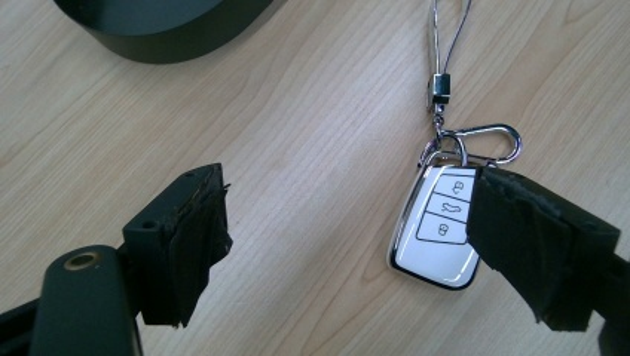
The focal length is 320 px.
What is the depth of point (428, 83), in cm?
18.5
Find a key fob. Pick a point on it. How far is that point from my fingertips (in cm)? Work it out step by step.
Where the fingertips would meet: at (342, 199), depth ≈ 11.4 cm
Key fob: at (434, 255), depth ≈ 15.1 cm
Ahead = object depth - fingertip depth = 15.1 - 11.4 = 3.7 cm
Right of the fingertips ≈ 4.6 cm
Down from the fingertips ≈ 2.9 cm
Distance = sqrt(ahead^2 + right^2 + down^2) = sqrt(3.7^2 + 4.6^2 + 2.9^2) = 6.6 cm
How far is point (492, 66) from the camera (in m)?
0.184
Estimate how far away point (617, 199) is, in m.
0.161
